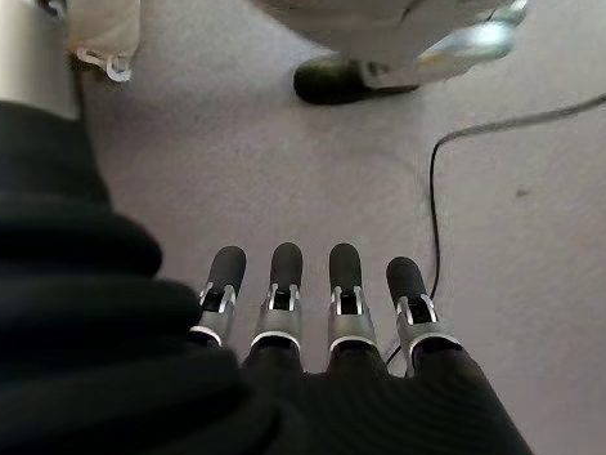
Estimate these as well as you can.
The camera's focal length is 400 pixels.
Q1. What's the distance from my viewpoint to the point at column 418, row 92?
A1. Estimated at 63.4 centimetres.

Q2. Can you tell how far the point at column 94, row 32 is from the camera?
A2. The depth is 53.9 centimetres.

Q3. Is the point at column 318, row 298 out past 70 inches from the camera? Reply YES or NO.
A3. NO

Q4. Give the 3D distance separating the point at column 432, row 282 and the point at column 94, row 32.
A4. Somewhere around 67.5 centimetres.

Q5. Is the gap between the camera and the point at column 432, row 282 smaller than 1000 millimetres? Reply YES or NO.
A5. YES

